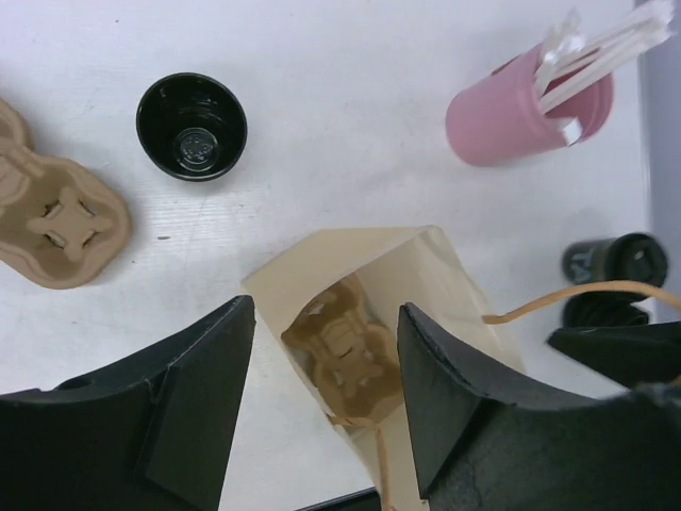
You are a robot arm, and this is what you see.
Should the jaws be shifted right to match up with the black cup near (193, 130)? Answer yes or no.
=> No.
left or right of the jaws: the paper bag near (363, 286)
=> Right.
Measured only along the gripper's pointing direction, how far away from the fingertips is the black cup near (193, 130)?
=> 30.0 centimetres.
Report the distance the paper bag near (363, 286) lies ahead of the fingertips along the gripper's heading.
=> 19.6 centimetres.
